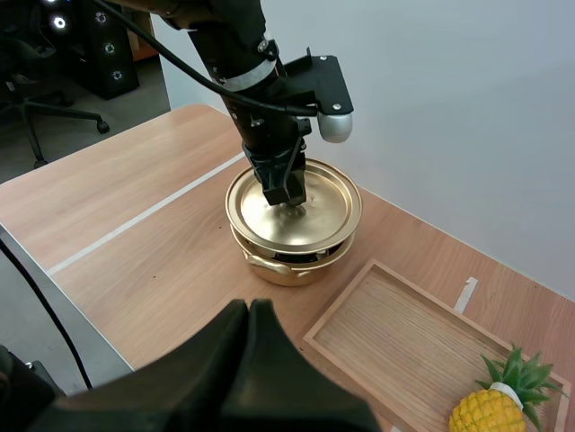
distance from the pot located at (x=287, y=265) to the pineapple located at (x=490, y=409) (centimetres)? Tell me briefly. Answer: My estimate is 24.1 cm.
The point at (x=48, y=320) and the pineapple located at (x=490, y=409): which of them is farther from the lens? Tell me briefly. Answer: The more distant is the point at (x=48, y=320).
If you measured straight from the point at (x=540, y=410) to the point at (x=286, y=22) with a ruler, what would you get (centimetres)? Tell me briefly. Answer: About 60.8 cm, straight-line.
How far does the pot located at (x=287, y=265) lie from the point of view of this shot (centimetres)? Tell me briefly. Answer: It's about 40.2 cm away.
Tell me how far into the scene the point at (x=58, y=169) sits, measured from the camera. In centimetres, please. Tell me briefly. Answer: Around 60.1 cm.
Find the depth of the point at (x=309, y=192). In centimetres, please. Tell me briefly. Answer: Approximately 47.0 cm.
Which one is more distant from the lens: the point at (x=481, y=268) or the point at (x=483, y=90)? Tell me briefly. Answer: My answer is the point at (x=481, y=268).
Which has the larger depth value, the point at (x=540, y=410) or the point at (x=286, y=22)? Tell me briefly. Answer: The point at (x=286, y=22).
